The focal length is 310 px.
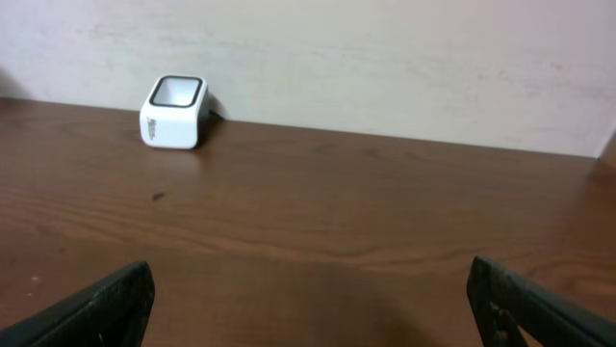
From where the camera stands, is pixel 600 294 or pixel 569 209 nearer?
pixel 600 294

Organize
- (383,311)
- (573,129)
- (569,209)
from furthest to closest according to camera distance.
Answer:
(573,129), (569,209), (383,311)

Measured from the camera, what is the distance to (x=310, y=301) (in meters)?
0.280

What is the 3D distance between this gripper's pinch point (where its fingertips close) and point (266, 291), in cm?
20.8

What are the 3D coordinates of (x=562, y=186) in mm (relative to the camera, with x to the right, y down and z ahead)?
(419, 23, 503)

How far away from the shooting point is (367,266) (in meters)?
0.321

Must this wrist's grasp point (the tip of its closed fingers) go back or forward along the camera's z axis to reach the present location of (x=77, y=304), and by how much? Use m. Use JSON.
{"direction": "back", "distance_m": 0.028}

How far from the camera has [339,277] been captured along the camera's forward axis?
1.006 feet

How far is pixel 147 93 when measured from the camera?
0.600 meters

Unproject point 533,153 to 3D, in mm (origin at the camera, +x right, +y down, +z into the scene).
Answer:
(445, -36, 603)

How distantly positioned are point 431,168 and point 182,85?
43.7 cm

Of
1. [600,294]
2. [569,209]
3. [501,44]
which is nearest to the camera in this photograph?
[600,294]

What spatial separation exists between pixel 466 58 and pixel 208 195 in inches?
18.64

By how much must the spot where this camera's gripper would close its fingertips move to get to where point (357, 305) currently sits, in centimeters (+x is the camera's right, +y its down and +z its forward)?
(4.7, 8.5, 18.6)

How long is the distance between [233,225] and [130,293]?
0.278 m

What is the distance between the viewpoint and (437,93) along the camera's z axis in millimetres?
560

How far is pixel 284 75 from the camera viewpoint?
0.565 meters

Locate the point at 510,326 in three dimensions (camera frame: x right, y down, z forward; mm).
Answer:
(54, 41, 82)

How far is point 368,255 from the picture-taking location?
13.17 inches

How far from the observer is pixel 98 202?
371 mm

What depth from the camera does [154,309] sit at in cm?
26.0

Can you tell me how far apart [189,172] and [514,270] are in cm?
42.0

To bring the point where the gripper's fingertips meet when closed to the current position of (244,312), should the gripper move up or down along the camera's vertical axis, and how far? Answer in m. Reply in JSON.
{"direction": "down", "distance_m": 0.084}

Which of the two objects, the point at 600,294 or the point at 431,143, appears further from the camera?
the point at 431,143

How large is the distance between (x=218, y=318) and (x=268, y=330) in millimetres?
42

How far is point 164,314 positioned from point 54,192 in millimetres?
246
